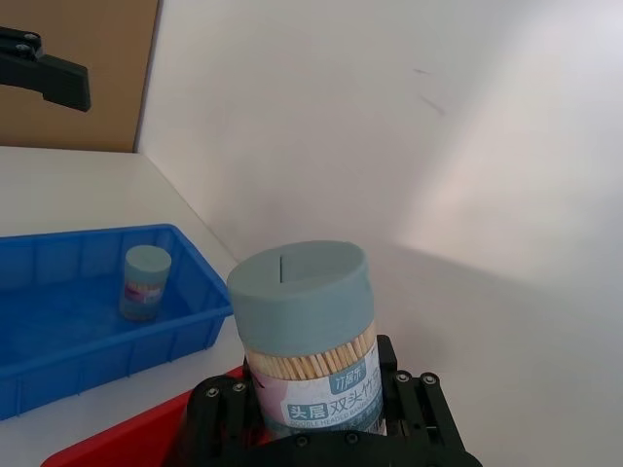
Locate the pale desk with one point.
89,199
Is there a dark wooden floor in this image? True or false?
False
